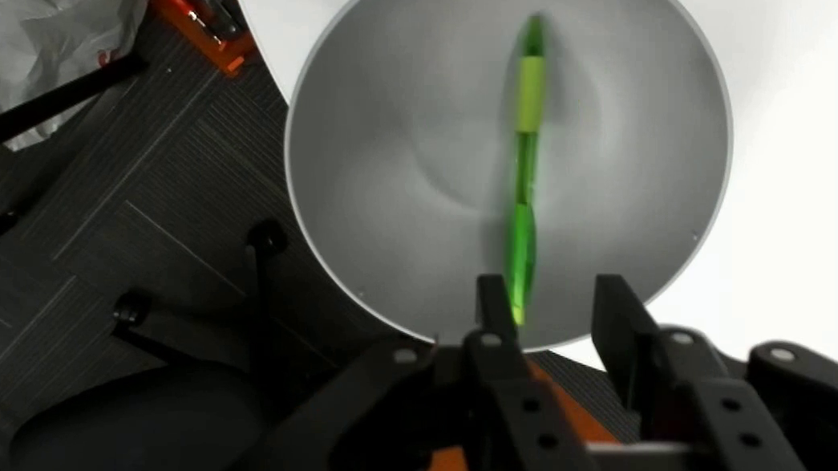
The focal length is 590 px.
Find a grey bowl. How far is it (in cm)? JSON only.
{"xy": [397, 143], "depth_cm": 28.2}
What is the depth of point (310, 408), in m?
0.104
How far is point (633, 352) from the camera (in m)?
0.137
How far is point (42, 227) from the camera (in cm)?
126.4
